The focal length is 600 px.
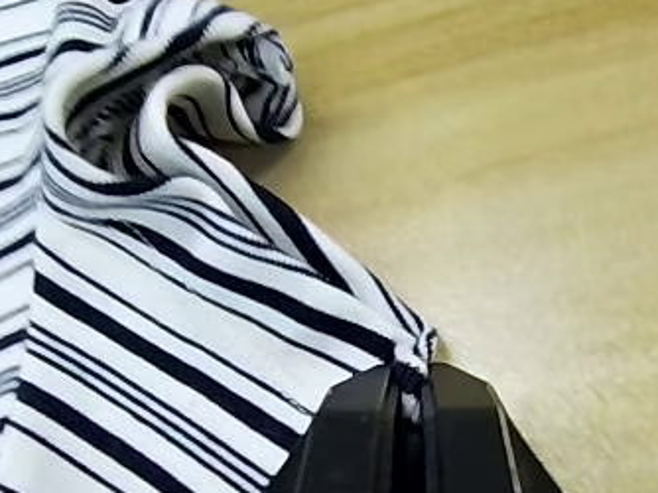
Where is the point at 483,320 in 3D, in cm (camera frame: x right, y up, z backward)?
(2.6, -1.2, -9.9)

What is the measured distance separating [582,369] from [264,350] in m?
0.054

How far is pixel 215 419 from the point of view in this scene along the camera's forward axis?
10.2 cm

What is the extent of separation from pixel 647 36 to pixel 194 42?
83mm

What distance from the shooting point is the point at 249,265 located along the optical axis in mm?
110

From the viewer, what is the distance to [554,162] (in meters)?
0.107

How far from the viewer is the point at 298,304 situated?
105 millimetres

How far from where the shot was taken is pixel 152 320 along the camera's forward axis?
11.5cm

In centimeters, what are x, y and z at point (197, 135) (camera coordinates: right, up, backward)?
(-2.5, 2.1, -12.8)

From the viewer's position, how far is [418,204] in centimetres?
11.4

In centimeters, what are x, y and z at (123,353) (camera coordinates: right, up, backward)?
(-3.7, -2.0, -11.3)

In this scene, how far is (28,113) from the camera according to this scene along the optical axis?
155 mm

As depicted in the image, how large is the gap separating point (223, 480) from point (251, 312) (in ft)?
0.095

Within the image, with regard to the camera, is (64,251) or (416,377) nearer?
(416,377)

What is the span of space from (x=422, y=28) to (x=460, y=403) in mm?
81

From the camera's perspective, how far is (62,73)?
124mm

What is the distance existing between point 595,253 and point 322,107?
6.4cm

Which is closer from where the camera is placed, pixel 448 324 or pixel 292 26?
pixel 448 324

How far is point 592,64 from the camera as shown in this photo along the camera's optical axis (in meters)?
0.112

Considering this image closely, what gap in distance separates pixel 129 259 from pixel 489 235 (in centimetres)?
6.8
